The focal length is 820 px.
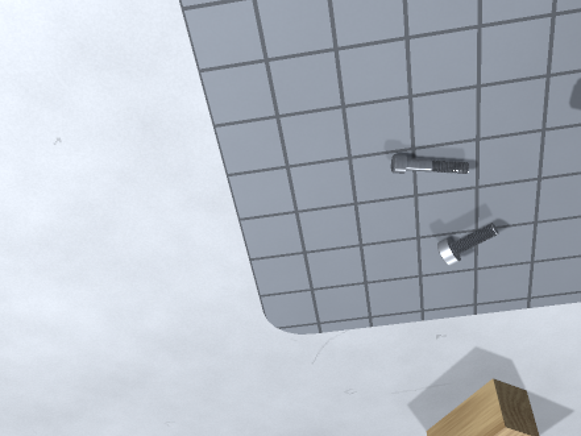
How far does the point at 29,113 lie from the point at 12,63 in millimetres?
18

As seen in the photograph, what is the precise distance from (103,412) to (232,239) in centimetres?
12.6

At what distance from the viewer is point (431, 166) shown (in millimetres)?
268

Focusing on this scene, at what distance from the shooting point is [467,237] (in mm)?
291

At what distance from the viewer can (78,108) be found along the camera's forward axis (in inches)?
9.98

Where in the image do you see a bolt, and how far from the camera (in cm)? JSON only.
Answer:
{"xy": [464, 244], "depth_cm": 29.1}

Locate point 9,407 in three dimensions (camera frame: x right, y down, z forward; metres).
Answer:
(-0.126, 0.085, 0.362)

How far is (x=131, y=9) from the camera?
232 mm

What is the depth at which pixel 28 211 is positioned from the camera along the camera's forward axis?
0.282 meters

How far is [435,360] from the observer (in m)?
0.348

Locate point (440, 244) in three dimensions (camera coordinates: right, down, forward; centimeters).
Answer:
(5.3, 0.9, 29.4)

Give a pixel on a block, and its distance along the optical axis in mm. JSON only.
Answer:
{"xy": [482, 434], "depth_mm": 351}

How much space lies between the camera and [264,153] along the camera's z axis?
0.880 feet

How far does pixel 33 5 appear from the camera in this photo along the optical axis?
0.229m
